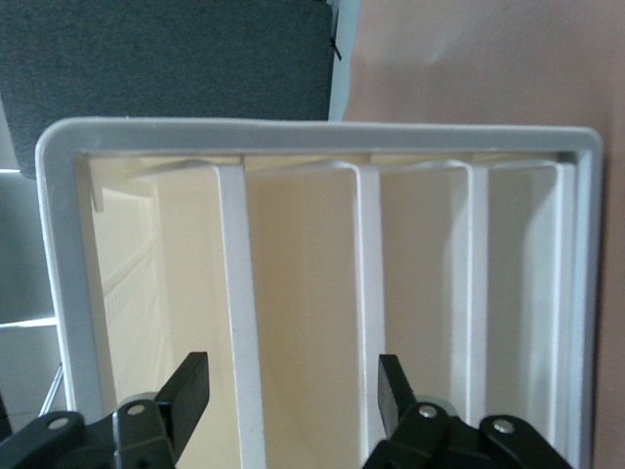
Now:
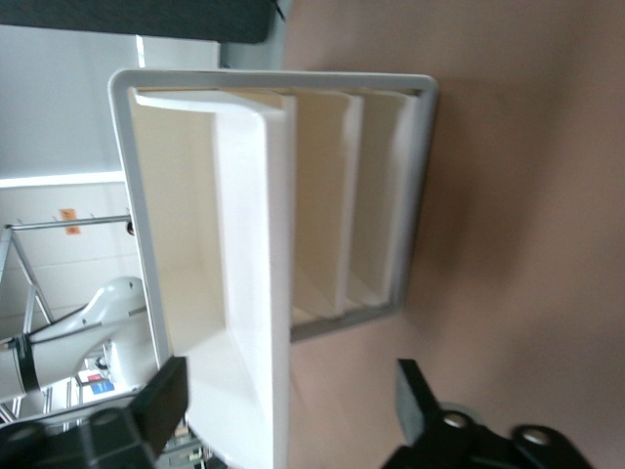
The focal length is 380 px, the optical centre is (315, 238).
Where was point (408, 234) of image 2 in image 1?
[579, 397]
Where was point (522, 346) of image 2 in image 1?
out of view
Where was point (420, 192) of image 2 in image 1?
[591, 322]
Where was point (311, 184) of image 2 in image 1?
[404, 312]
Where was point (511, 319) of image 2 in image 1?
out of view
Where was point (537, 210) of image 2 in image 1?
out of view
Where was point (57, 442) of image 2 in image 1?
on the gripper
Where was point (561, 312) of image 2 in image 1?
out of view
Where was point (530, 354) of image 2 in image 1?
out of view
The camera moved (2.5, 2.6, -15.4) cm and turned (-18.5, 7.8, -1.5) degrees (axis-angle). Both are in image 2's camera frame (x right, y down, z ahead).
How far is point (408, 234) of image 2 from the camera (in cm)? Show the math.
Same point in image 1: (579, 397)
Lens distortion: small
Without the rotation = (579, 397) rotated by (18.5, -7.8, 1.5) degrees = (491, 265)
Parallax in x = 491 - 408 = 83 px
Pixels from centre = 491 - 315 = 176 px
Depth = (focal length · move right - pixels from centre · move ahead) / parallax = (380 · 2.5 - 176 · (-15.4)) / 83 = (950 - (-2710.4)) / 83 = 3660.4 / 83 = 44.1 cm
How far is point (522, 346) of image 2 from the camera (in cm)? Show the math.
Same point in image 1: out of view, so can't triangulate
Depth ≈ 32.3 cm
